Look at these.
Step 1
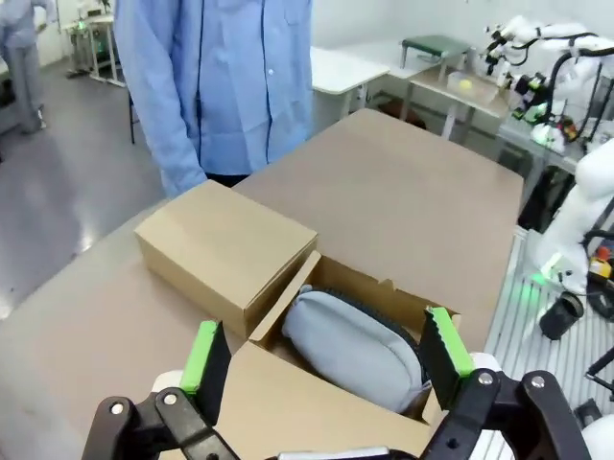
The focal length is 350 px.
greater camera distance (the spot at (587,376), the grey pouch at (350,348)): The spot at (587,376)
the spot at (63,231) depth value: 166.3 cm
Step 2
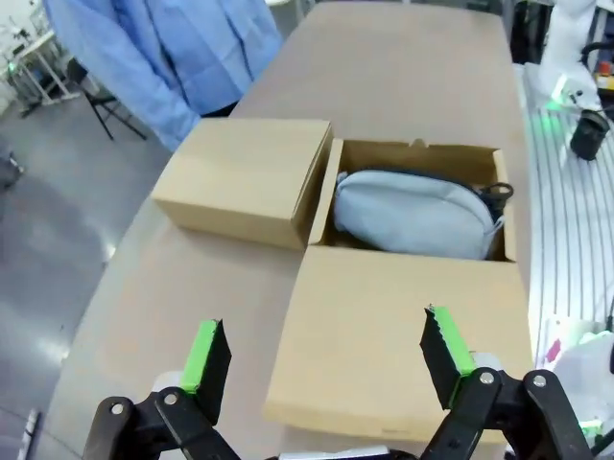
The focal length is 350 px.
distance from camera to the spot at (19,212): 194.4 cm
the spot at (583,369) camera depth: 33.4 cm
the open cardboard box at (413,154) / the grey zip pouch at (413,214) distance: 11.5 cm
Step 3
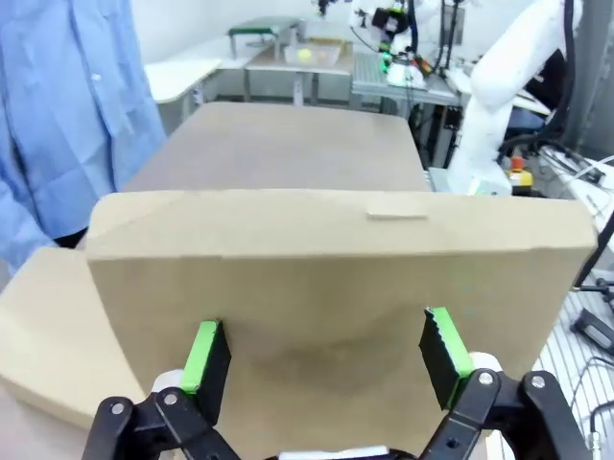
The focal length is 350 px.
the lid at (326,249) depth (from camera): 12.3 cm
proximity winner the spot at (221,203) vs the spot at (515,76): The spot at (221,203)
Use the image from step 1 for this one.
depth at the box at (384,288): 50.4 cm
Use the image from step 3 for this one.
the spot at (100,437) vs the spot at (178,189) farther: The spot at (178,189)
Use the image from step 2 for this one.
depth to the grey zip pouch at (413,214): 40.6 cm
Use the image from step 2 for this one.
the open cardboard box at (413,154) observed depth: 47.4 cm
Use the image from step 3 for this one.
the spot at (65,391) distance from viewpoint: 22.7 cm
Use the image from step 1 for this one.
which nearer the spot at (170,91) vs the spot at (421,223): The spot at (170,91)
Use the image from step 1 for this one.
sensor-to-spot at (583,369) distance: 61.5 cm
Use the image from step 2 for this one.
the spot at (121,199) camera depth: 171.8 cm
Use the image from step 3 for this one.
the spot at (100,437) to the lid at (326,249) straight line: 9.5 cm
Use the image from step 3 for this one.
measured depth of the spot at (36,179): 47.3 cm
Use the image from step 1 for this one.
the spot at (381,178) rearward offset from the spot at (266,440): 52.5 cm
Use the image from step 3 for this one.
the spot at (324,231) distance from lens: 12.8 cm
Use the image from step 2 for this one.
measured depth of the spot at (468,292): 32.0 cm
